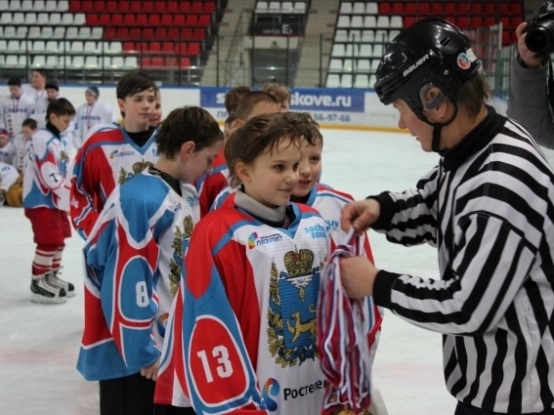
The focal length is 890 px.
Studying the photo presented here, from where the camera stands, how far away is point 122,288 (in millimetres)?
2401

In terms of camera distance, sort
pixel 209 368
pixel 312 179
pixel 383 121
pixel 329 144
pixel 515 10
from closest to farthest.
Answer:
pixel 209 368
pixel 312 179
pixel 329 144
pixel 383 121
pixel 515 10

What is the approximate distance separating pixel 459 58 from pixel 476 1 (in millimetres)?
20441

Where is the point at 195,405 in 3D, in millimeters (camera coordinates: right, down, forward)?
(-168, 410, 1833)

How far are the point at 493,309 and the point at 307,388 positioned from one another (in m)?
0.57

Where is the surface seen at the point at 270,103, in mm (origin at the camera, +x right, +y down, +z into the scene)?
(-25, -383, 3248)

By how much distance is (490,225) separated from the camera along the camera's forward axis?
1507 millimetres

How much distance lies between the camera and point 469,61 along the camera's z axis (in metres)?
1.62

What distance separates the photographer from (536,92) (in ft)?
8.25

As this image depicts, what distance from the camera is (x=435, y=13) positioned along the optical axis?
21.2m

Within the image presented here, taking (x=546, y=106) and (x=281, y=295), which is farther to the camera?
(x=546, y=106)

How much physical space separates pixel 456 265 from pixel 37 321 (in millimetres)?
4008

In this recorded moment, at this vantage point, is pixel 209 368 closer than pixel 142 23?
Yes

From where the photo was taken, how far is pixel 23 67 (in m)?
18.4

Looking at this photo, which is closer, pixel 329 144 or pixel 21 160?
pixel 21 160

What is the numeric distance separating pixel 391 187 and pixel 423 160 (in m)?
2.61

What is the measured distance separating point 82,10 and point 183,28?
288 cm

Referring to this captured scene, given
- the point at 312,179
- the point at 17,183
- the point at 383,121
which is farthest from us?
the point at 383,121

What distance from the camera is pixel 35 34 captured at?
20.7 meters

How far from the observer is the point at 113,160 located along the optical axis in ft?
12.6

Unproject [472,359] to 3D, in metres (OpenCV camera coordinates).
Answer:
(0.37, 0.29, 1.67)

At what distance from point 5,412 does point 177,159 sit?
177 centimetres

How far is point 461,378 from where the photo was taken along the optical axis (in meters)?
1.71
